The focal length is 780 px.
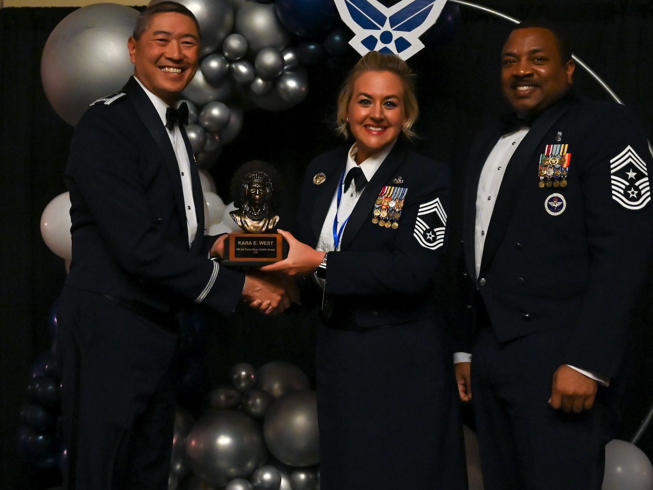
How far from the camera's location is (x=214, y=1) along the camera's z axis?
320 centimetres

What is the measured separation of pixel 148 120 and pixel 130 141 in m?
0.10

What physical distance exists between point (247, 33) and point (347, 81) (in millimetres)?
814

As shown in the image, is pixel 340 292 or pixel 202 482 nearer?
pixel 340 292

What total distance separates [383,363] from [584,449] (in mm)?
632

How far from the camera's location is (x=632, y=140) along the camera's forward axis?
2260mm

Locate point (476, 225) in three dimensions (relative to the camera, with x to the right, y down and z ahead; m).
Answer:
(0.48, -0.06, 2.50)

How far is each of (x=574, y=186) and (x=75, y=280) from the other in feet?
4.96

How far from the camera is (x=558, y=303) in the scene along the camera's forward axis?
2.26 metres

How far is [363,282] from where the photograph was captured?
7.83ft

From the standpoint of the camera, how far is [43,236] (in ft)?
11.2

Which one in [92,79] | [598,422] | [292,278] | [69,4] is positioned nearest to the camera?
[598,422]

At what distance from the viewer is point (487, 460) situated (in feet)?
7.90

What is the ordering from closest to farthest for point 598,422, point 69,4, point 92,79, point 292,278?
point 598,422
point 292,278
point 92,79
point 69,4

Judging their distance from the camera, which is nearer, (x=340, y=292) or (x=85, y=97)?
(x=340, y=292)

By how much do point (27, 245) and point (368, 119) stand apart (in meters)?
2.26

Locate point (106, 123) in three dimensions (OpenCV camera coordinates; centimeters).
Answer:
(-67, -37, 239)

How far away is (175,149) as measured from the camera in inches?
100.0

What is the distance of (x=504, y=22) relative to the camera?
384cm

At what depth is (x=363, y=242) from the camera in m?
2.50

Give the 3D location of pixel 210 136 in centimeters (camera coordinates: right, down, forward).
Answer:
(-49, -46, 336)

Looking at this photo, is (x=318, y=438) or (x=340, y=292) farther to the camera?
(x=318, y=438)

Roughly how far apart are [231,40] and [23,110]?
1411 millimetres
